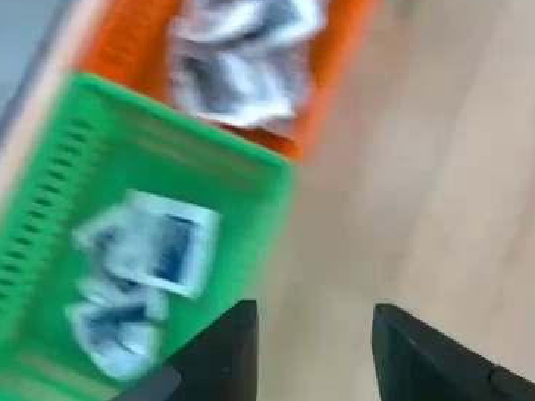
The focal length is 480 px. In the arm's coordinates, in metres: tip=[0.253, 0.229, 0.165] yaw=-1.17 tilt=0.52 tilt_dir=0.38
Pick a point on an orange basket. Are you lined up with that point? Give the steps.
Orange basket: at (127, 53)
Going straight down, the gripper lands at: (300, 329)
Offset right in the image ≈ -0.088 m
Offset up in the image ≈ 0.138 m
Image right, in the arm's axes = (cos(yaw), sin(yaw)) = (cos(-1.17), sin(-1.17)) = (0.390, -0.921)
Image up, in the arm's axes = (-sin(yaw), cos(yaw)) = (0.921, 0.390)
Move = offset right * image right + offset up * image up = -0.088 * (0.390, -0.921) + 0.138 * (0.921, 0.390) = (0.093, 0.135) m
Goal = tip + move = (0.253, 0.229) + (0.093, 0.135) = (0.346, 0.364) m
Distance to move = sqrt(0.093^2 + 0.135^2) = 0.164 m
Lined up (within 0.02 m)? 0.164 >= 0.02, so no
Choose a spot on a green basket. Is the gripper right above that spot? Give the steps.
Green basket: at (121, 146)
Going straight down, the gripper lands at: (300, 329)
Offset right in the image ≈ -0.098 m
Offset up in the image ≈ 0.100 m
Image right, in the arm's axes = (cos(yaw), sin(yaw)) = (cos(-1.17), sin(-1.17)) = (0.390, -0.921)
Image up, in the arm's axes = (-sin(yaw), cos(yaw)) = (0.921, 0.390)
Move = offset right * image right + offset up * image up = -0.098 * (0.390, -0.921) + 0.100 * (0.921, 0.390) = (0.054, 0.129) m
Goal = tip + move = (0.253, 0.229) + (0.054, 0.129) = (0.307, 0.358) m
Distance to move = sqrt(0.054^2 + 0.129^2) = 0.140 m
Lined up (within 0.02 m)? 0.140 >= 0.02, so no
